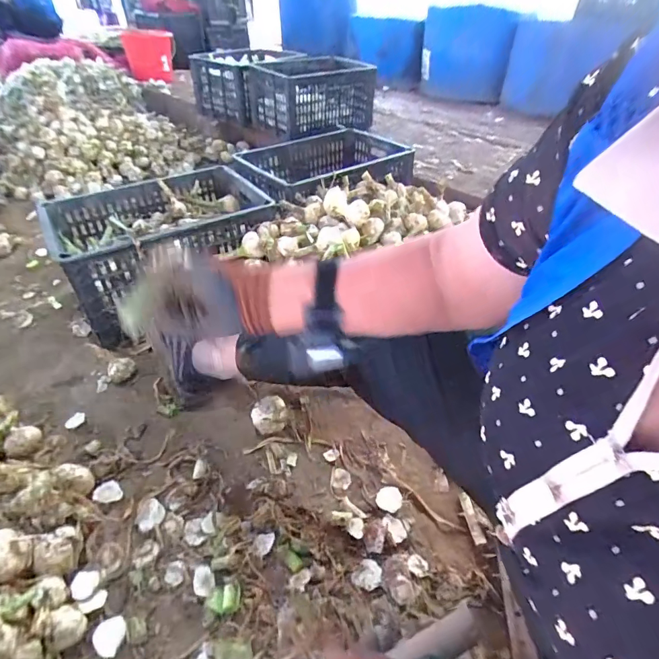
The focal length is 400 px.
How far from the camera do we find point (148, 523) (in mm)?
570

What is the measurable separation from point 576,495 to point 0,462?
74.8 cm

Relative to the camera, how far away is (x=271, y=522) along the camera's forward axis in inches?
22.24

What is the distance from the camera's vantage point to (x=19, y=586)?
46.6 cm

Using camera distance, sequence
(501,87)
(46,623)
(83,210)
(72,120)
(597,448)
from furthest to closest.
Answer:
1. (501,87)
2. (72,120)
3. (83,210)
4. (46,623)
5. (597,448)

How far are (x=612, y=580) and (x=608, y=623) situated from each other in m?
0.015

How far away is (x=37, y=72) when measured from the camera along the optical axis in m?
2.050

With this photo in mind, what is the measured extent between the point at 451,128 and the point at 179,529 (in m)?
1.807

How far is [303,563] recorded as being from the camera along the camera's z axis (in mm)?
522

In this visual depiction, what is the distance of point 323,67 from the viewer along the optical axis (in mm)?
1570

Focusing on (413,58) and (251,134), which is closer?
(251,134)

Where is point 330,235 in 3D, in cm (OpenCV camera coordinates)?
(0.2, -19.3, 82.0)

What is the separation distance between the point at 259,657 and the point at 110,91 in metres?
2.640

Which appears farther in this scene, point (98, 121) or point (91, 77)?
point (91, 77)

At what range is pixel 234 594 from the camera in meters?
0.489

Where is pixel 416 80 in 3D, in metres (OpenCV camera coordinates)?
(0.517, -1.480, 2.385)

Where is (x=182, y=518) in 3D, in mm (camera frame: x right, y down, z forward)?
(-212, 272, 579)

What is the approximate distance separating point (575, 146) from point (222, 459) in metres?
0.620

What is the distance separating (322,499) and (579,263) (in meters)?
0.516

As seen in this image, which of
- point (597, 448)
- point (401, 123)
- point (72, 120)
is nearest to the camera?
point (597, 448)

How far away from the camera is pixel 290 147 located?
1.207m

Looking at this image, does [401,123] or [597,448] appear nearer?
[597,448]

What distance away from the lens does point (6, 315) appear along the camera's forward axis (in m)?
0.925
